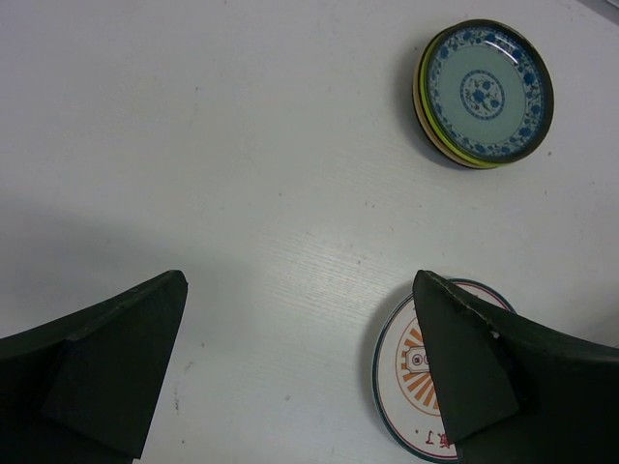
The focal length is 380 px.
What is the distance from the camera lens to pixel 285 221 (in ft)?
1.160

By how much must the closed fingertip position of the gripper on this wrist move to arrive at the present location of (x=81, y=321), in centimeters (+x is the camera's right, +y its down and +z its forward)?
(-5.1, 0.4, -5.7)

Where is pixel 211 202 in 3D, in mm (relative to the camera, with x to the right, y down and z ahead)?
(-91, -31, 339)

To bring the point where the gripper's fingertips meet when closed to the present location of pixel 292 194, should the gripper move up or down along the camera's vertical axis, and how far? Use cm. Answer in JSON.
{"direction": "up", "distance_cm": 5.6}

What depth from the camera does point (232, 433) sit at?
327 mm

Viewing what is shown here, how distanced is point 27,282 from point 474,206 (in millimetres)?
421

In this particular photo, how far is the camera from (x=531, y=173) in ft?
1.394

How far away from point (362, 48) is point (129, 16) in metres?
0.222

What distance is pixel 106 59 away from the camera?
32.8 cm

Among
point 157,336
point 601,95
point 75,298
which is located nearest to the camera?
point 157,336

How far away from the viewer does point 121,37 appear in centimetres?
33.2

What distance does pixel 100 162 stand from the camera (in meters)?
0.320

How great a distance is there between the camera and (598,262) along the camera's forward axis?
0.437 metres

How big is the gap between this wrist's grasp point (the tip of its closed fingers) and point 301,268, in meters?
0.204

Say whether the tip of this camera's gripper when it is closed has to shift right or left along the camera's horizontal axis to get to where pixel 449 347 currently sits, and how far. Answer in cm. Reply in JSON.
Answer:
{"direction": "right", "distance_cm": 4.6}

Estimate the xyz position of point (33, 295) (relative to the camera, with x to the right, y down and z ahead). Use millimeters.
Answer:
(-224, 47, 300)

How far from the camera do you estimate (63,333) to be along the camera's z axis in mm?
85

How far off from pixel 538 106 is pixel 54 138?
1.522 ft

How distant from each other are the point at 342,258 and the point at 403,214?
0.079 metres

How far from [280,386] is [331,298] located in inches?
3.62

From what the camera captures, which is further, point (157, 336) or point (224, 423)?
point (224, 423)

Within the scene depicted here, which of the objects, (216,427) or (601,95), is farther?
(601,95)

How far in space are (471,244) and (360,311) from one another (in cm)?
14.3

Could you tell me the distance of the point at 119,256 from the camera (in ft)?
1.041

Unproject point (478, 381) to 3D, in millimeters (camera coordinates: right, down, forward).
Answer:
(41, 35, 92)

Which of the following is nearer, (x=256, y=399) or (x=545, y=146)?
(x=256, y=399)

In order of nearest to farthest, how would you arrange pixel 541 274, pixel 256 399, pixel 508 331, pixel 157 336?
pixel 508 331, pixel 157 336, pixel 256 399, pixel 541 274
